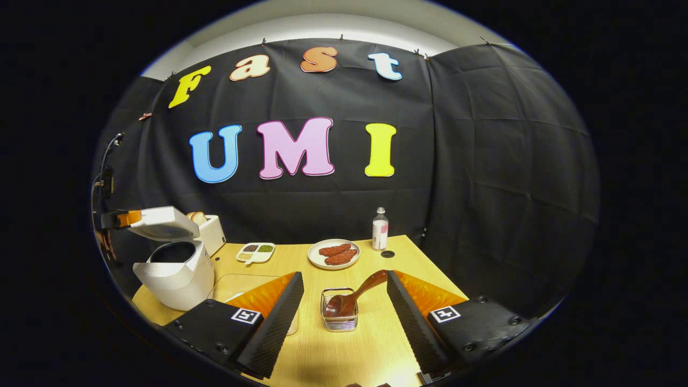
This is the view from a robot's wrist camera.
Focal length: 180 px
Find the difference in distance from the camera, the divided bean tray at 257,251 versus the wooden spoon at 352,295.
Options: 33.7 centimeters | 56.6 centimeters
33.7 centimeters
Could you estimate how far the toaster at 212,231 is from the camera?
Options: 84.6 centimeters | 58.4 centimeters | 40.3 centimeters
58.4 centimeters
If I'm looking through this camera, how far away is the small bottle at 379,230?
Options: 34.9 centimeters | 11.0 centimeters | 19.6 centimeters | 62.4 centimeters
62.4 centimeters
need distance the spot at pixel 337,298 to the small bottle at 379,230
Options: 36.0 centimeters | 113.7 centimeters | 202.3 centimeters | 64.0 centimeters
36.0 centimeters
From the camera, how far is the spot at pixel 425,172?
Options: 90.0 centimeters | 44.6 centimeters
90.0 centimeters
